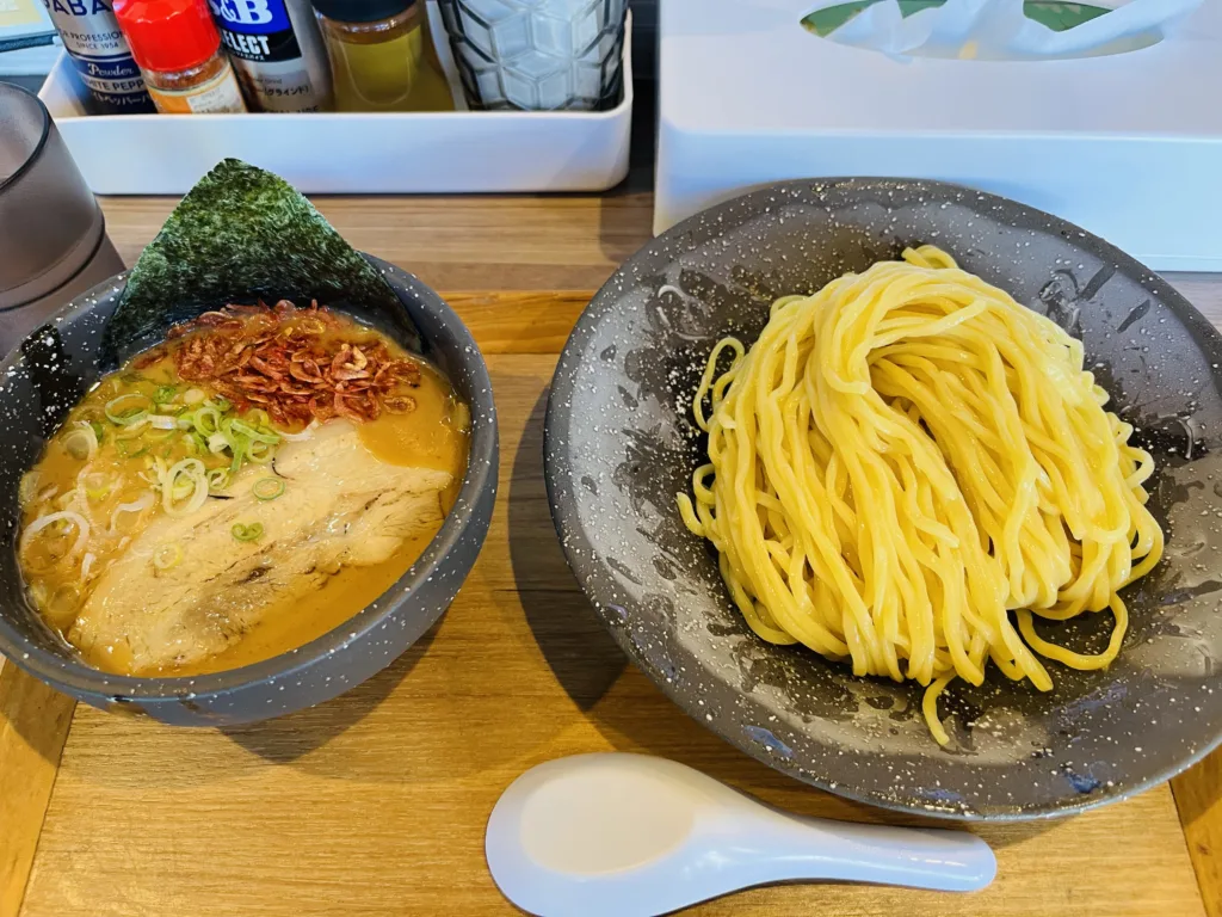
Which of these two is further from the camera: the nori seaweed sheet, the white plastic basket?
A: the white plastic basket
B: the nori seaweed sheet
A
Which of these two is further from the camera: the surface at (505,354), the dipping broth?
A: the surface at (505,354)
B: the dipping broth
A
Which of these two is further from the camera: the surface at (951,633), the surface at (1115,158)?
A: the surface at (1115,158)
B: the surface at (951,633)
A
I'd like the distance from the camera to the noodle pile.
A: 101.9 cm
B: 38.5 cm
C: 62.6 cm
B
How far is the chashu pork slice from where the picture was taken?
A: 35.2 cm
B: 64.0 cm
A
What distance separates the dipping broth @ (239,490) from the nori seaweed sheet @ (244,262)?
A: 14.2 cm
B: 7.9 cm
B
